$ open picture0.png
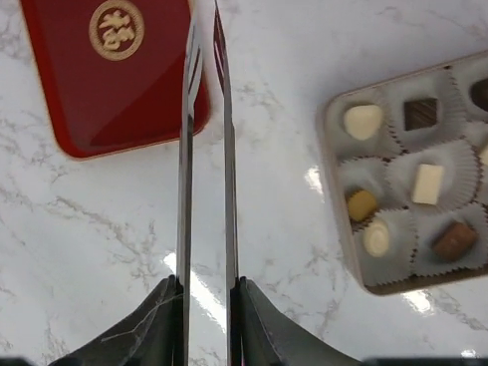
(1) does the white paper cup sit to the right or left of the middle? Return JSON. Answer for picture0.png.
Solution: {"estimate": "right"}
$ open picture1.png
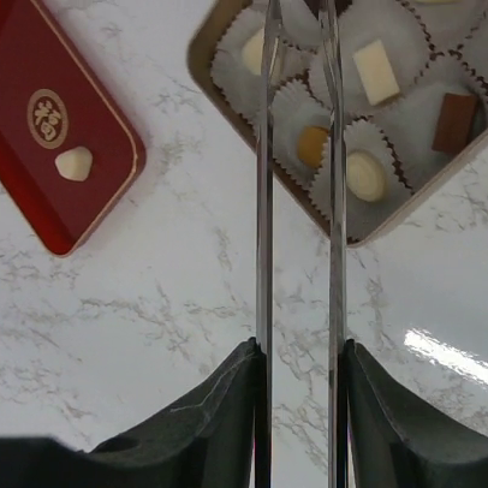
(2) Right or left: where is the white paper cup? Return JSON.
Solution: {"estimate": "right"}
